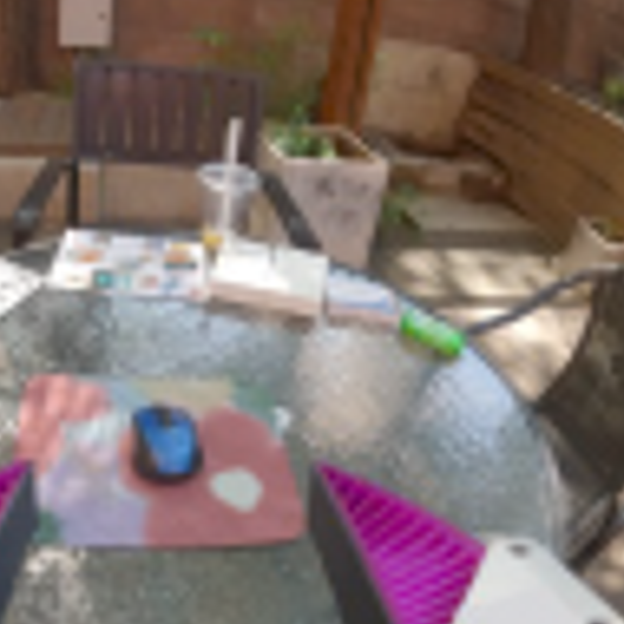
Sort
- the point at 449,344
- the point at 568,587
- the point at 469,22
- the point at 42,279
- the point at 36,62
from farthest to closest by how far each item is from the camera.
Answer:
the point at 469,22 > the point at 36,62 > the point at 449,344 > the point at 42,279 > the point at 568,587

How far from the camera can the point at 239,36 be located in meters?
3.276

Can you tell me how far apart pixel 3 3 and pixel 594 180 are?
335.6 cm

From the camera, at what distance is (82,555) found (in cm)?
40.6

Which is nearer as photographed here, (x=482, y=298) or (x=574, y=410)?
(x=574, y=410)

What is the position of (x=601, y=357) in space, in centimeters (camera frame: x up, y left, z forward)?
(-11.5, -66.9, 118.1)

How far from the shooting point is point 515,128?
3.446 metres

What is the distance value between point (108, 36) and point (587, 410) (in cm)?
306.0

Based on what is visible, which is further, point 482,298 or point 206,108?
point 482,298

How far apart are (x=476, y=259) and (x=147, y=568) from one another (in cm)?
260.7

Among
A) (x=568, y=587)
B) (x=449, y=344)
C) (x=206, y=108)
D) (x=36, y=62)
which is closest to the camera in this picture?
(x=568, y=587)

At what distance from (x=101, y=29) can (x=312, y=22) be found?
4.391 ft

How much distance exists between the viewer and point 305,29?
3.375 m

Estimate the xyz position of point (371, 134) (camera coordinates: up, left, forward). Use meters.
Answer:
(1.155, -0.428, 3.695)

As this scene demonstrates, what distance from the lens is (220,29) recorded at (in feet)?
10.537

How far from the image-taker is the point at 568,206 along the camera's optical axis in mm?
3089

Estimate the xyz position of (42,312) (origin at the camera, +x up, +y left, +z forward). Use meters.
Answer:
(-0.003, 0.317, 0.631)

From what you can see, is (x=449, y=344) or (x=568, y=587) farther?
(x=449, y=344)

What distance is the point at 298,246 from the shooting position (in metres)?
1.088

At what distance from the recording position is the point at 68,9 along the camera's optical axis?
8.901 feet

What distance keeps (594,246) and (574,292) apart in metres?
0.285

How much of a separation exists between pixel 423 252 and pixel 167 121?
1.651 m

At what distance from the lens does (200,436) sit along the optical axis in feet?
1.674
